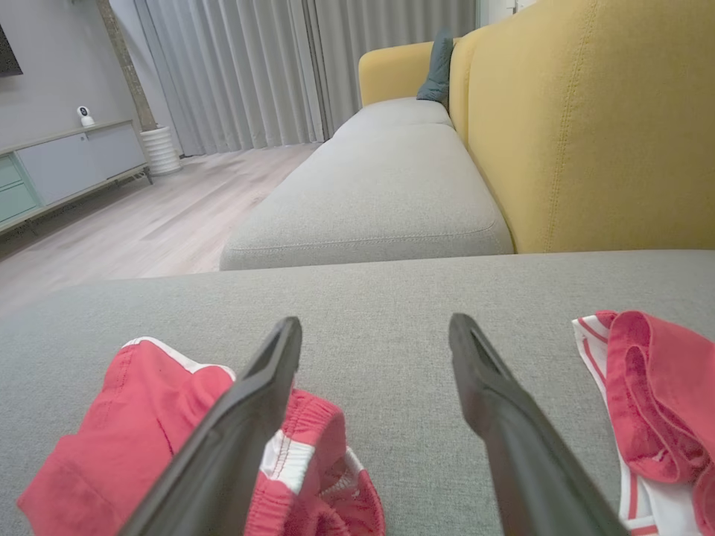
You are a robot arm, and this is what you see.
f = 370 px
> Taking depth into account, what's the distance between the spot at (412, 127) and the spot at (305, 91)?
Around 254.7 cm, point to point.
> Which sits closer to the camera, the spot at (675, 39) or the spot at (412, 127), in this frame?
That's the spot at (675, 39).
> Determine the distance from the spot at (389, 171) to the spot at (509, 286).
Estimated: 58.9 cm.
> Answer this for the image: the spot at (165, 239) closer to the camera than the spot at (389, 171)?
No.
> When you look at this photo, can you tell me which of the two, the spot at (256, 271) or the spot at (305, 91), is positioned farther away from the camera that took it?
The spot at (305, 91) is the farther one.
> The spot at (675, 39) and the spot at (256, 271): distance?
Roughly 58.8 cm.
